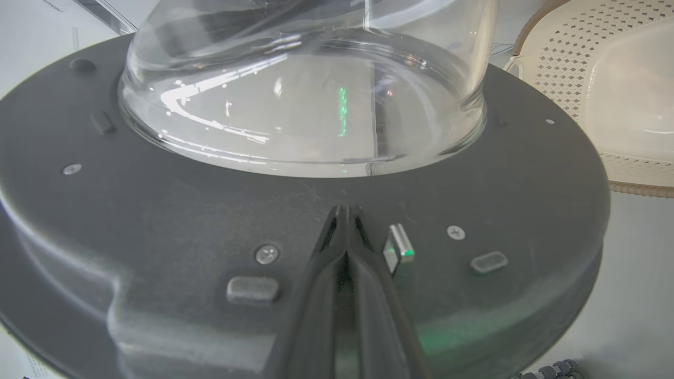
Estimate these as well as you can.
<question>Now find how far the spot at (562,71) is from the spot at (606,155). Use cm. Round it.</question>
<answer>13 cm</answer>
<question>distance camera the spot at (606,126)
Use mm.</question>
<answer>331 mm</answer>
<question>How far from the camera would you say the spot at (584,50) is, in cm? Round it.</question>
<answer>31 cm</answer>
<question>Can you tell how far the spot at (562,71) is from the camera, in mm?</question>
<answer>320 mm</answer>
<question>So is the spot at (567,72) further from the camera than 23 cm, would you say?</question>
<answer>yes</answer>
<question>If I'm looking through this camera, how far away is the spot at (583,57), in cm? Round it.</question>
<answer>31 cm</answer>
